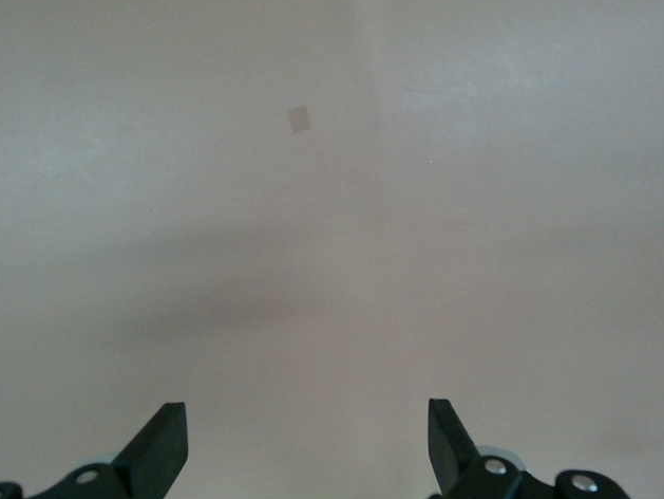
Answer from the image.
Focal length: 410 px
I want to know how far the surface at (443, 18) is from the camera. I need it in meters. ~0.490 m.
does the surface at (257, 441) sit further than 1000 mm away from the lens No.
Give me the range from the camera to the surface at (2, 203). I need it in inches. ~21.8 in.
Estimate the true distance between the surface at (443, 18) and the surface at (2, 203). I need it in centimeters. ~62.3 cm.
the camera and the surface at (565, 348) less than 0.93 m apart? Yes.
